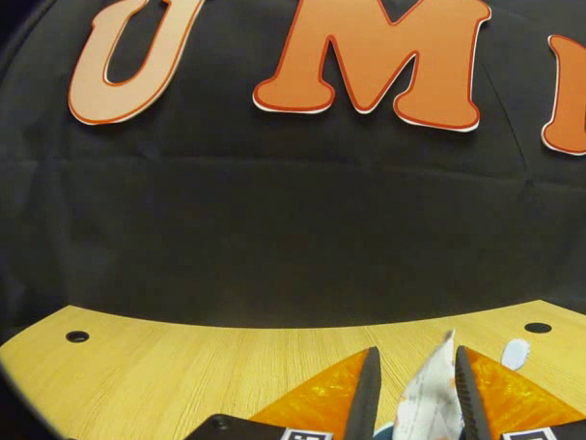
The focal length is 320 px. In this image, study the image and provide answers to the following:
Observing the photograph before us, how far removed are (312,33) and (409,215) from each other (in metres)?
0.380

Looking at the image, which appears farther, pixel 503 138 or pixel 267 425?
pixel 503 138

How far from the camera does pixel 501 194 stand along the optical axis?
459 mm

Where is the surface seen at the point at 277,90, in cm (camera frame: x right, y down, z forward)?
(-3.9, -21.8, 43.8)

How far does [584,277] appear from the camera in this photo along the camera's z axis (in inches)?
18.77

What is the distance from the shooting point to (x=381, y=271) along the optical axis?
51.1cm

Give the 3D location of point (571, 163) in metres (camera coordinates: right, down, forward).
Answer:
(0.553, -0.140, 0.431)

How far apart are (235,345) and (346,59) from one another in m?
0.546

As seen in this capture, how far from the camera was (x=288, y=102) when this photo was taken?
0.444m

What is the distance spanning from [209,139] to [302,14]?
0.265 m

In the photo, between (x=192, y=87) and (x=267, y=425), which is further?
(x=192, y=87)

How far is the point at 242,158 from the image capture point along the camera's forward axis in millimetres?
470

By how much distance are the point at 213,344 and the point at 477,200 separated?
0.543 meters

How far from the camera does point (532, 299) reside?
508 millimetres

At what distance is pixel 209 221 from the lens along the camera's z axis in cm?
49.7

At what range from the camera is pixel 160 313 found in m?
0.545

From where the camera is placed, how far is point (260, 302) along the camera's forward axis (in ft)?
1.736

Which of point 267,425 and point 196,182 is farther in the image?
point 196,182

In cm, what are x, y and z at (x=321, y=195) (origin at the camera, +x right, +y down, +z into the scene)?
(4.5, -4.3, 48.2)

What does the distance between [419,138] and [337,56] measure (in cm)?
20.5

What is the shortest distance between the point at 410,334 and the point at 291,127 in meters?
0.442
